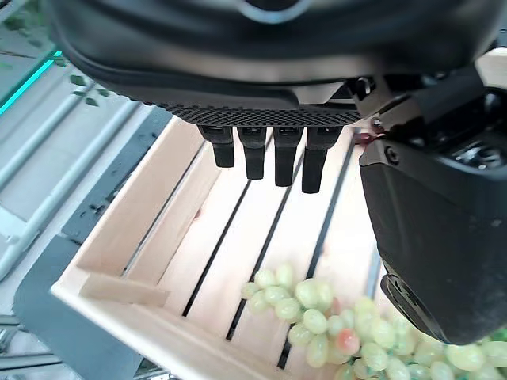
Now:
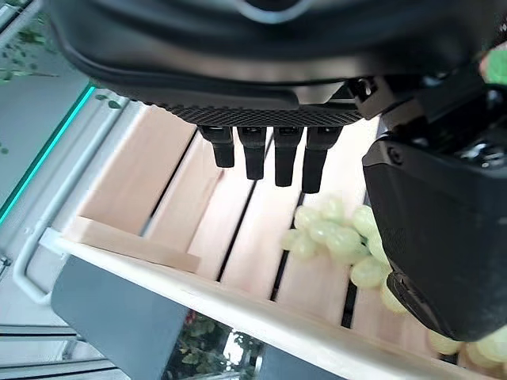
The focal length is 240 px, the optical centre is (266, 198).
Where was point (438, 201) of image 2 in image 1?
on the gripper
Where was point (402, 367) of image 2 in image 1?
out of view
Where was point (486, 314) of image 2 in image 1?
on the gripper
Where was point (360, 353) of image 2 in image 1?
out of view
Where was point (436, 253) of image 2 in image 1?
on the gripper
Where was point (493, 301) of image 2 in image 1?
on the gripper
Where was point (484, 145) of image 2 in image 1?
on the gripper
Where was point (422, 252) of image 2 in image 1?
on the gripper
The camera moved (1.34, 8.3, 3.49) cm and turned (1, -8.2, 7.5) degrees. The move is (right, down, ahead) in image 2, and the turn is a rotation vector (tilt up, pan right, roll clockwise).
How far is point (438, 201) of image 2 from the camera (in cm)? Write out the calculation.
Match in image 1: it moves with the camera, so can't triangulate
Depth by eye: about 5.8 cm
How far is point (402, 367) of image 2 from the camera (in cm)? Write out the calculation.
Match in image 1: out of view, so can't triangulate
Depth by eye: about 10.3 cm
